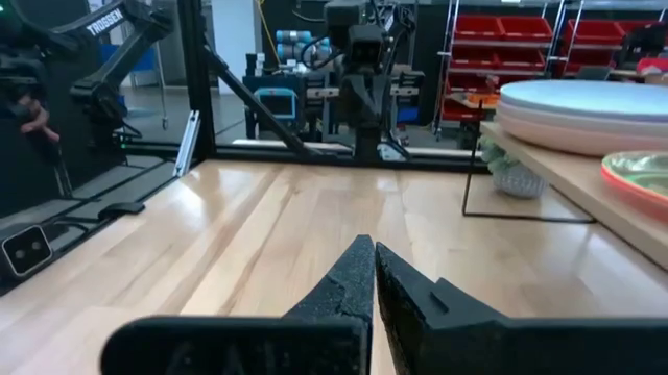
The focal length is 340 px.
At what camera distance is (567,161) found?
304mm

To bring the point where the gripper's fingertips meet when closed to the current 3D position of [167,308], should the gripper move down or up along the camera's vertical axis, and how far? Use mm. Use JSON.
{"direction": "down", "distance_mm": 96}

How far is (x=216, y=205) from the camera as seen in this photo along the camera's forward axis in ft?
1.770

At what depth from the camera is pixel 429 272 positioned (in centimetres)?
39.0

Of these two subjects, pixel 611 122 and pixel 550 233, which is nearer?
pixel 611 122

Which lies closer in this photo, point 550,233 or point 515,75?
point 550,233

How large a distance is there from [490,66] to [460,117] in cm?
91.6

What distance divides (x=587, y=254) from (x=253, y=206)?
18.63 inches

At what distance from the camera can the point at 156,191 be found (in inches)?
23.09

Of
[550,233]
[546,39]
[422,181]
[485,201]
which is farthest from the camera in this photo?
[546,39]

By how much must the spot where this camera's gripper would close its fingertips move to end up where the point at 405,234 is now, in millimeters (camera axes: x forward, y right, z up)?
(359, 87, -43)

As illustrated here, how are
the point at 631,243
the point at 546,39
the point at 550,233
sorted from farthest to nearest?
the point at 546,39, the point at 550,233, the point at 631,243

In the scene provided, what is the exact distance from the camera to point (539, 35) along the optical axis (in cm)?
412.5

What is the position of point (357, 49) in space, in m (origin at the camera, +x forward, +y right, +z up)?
(0.476, 0.031, 0.200)

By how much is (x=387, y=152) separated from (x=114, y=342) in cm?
72.9

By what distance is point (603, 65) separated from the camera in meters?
4.251

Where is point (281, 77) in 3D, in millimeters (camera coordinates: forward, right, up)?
(2641, -424, 886)

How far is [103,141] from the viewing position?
2.518 ft

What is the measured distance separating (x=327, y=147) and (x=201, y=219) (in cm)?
37.9

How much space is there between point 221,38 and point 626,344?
15.775 feet

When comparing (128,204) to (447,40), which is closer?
(128,204)

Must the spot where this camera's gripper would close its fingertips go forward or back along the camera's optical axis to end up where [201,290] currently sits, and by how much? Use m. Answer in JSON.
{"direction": "forward", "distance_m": 0.241}

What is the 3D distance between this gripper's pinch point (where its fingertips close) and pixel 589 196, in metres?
0.212

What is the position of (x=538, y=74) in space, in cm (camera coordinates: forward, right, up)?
(420.2, 254.9, 146.0)

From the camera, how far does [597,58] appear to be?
167.12 inches

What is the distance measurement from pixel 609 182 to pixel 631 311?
7.88 inches

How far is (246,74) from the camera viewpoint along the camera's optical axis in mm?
2820
